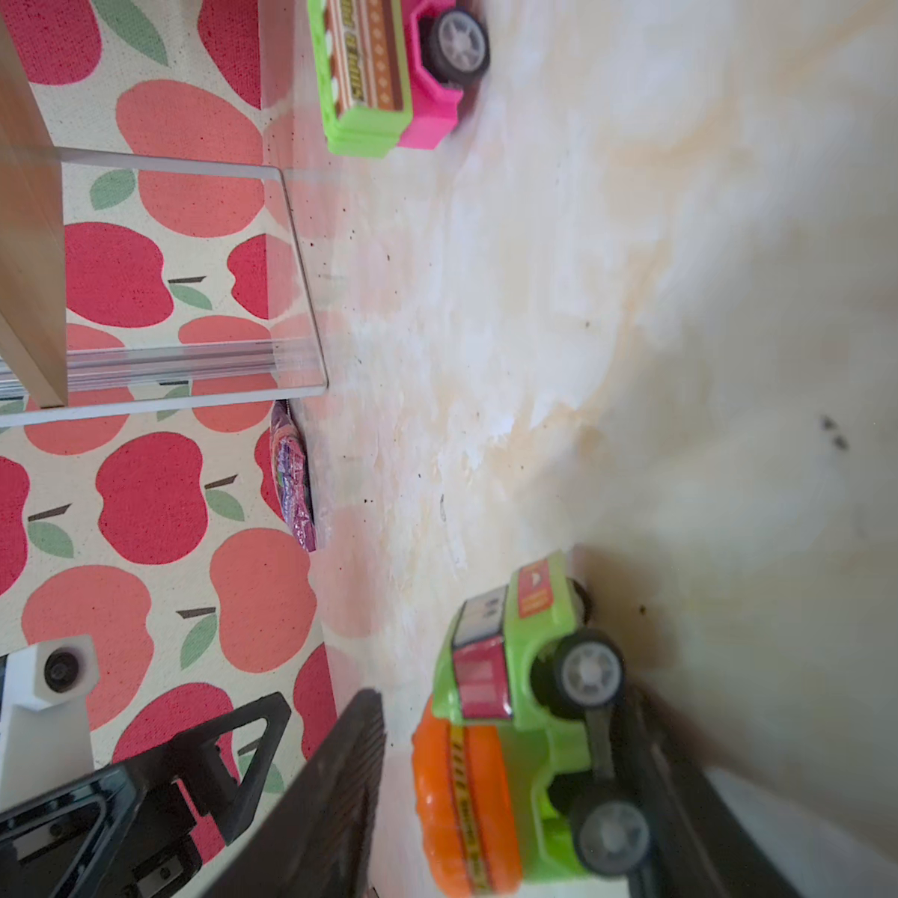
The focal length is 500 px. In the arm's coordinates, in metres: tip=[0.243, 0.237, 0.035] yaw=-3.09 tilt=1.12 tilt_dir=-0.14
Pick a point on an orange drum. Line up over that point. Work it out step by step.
Orange drum: pixel (462, 790)
Spot straight below the gripper: (491, 713)
Error right in the picture: about 0.012 m (measured in the arm's xy plane; from this camera angle, the point appears left of the landing spot)
Error up in the picture: about 0.001 m
Picture right, in the arm's axes = (cos(yaw), sin(yaw)) = (cos(-3.09), sin(-3.09)) = (-0.999, -0.052)
Picture up, in the arm's axes = (-sin(yaw), cos(yaw)) = (0.052, -0.999)
Move = error right * picture right + error up * picture up = 0.012 * (-0.999, -0.052) + 0.001 * (0.052, -0.999) = (-0.012, -0.002) m
Target = tip + move = (0.243, 0.237) + (-0.012, -0.002) = (0.231, 0.235) m
Length of the move = sqrt((-0.012)^2 + (-0.002)^2) = 0.012 m
Already lined up (within 0.02 m)? 0.012 < 0.02, so yes
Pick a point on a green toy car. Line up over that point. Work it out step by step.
Green toy car: pixel (527, 671)
Spot straight below the gripper: (491, 713)
Error right in the picture: about 0.014 m
Error up in the picture: about 0.019 m
Picture right, in the arm's axes = (cos(yaw), sin(yaw)) = (cos(-3.09), sin(-3.09)) = (-0.999, -0.052)
Picture up, in the arm's axes = (-sin(yaw), cos(yaw)) = (0.052, -0.999)
Move = error right * picture right + error up * picture up = 0.014 * (-0.999, -0.052) + 0.019 * (0.052, -0.999) = (-0.013, -0.020) m
Target = tip + move = (0.243, 0.237) + (-0.013, -0.020) = (0.230, 0.217) m
Length of the move = sqrt((-0.013)^2 + (-0.020)^2) = 0.024 m
Already lined up (within 0.02 m)? 0.024 >= 0.02, so no
